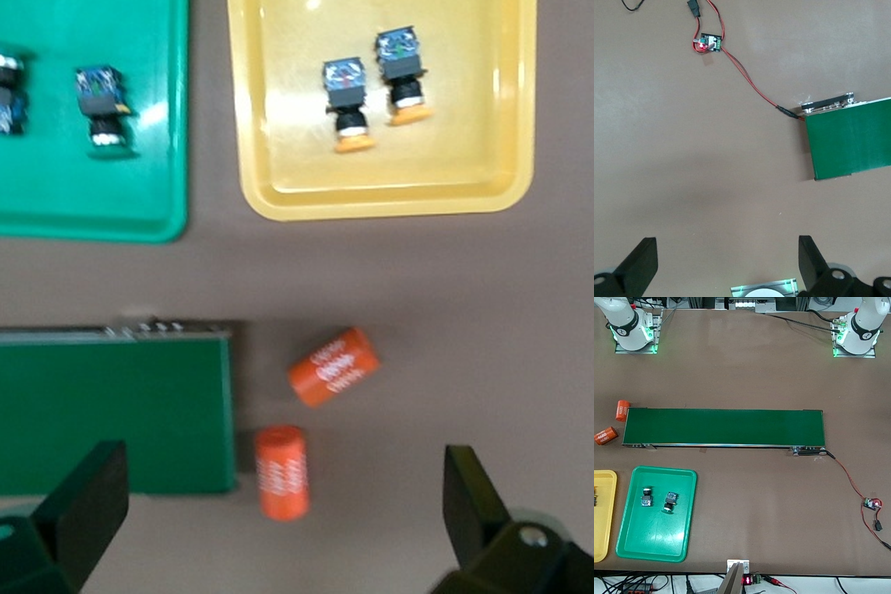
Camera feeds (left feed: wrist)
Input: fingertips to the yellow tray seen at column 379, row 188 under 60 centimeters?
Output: yes
